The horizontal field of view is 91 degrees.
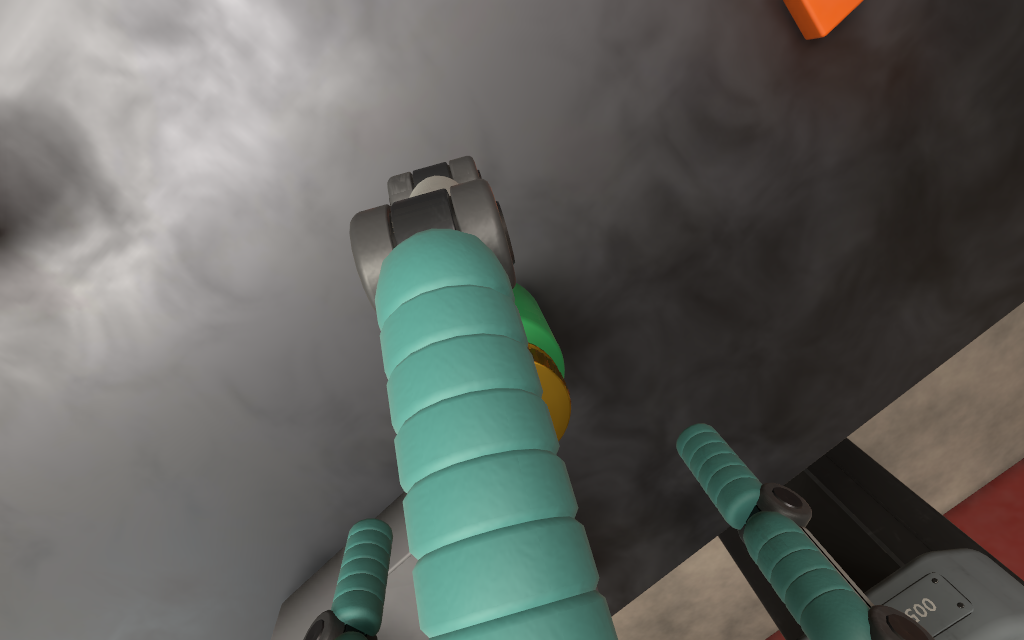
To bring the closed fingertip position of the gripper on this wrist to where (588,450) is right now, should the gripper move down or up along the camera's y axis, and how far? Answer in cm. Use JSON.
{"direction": "down", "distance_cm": 6.1}

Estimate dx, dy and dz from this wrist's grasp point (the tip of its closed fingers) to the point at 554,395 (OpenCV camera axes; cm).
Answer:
(1.9, 0.3, 4.2)

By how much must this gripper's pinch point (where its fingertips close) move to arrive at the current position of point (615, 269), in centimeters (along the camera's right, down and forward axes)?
(6.2, -5.9, 12.8)

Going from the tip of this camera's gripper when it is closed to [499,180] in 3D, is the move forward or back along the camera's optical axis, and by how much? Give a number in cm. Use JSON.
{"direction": "forward", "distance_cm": 9.8}

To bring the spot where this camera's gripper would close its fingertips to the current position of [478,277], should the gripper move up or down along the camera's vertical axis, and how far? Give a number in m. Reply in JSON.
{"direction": "up", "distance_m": 0.034}

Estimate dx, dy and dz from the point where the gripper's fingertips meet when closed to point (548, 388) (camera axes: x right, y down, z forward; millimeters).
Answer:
(16, -1, 40)

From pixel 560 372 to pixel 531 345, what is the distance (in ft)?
0.058

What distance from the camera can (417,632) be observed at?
391 mm

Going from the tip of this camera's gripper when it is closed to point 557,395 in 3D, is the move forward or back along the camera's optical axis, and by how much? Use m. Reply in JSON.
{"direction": "forward", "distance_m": 0.042}

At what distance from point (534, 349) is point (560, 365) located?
0.030 metres

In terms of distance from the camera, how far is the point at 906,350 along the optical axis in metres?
0.355

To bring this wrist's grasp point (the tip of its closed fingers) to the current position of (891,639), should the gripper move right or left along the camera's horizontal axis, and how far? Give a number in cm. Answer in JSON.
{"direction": "right", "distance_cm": 8.3}

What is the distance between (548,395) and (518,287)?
86mm

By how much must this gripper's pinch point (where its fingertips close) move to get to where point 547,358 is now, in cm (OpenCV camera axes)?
(1.6, -1.3, 4.9)

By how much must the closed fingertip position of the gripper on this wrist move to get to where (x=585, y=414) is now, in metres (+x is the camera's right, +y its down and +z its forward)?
(0.050, 0.034, 0.165)

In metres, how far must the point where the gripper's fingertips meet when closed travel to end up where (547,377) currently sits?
0.041

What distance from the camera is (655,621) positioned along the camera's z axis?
1749 millimetres

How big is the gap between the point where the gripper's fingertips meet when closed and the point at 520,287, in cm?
12.3

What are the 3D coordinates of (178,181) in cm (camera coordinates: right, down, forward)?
(-16.5, -6.9, 25.1)

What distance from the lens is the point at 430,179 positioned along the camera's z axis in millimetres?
93
